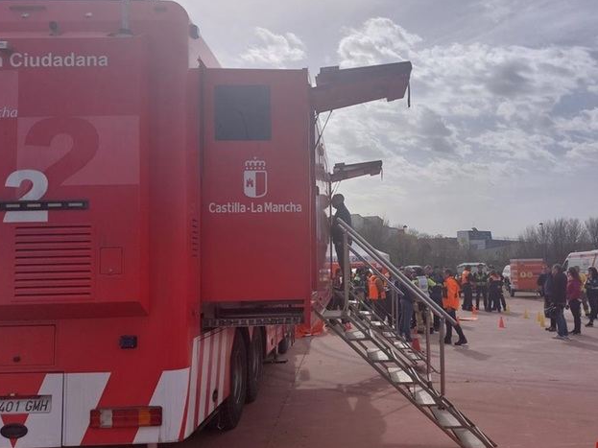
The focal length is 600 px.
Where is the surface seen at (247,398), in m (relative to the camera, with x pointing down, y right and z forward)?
(2.35, -0.70, 8.07)

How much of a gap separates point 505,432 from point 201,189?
4415mm

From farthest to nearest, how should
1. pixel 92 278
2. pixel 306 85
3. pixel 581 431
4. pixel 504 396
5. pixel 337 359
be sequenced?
pixel 337 359, pixel 504 396, pixel 581 431, pixel 306 85, pixel 92 278

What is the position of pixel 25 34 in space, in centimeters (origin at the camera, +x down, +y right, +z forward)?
(-149, -214, 468)

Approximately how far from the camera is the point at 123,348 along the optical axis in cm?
455

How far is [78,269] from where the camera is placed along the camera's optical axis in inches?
173

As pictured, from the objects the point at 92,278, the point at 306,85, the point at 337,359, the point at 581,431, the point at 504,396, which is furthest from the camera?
the point at 337,359

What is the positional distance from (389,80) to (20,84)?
11.6 ft

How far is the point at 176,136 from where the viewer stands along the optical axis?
4685 millimetres

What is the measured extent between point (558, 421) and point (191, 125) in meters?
5.53

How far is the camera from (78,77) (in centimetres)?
455

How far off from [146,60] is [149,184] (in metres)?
0.96

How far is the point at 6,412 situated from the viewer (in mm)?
4450

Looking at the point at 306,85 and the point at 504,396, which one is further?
the point at 504,396

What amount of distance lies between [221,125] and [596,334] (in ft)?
44.5

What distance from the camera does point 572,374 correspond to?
10.1 metres

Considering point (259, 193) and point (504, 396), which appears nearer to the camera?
point (259, 193)

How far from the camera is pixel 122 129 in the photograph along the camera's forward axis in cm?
450

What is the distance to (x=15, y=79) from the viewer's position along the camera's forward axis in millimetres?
4514

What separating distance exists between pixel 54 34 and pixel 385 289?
523 inches

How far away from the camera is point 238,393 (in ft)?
22.5

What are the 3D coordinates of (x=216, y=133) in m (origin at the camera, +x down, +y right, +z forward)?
(-0.77, -0.71, 5.14)

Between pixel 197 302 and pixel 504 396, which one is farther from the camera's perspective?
pixel 504 396
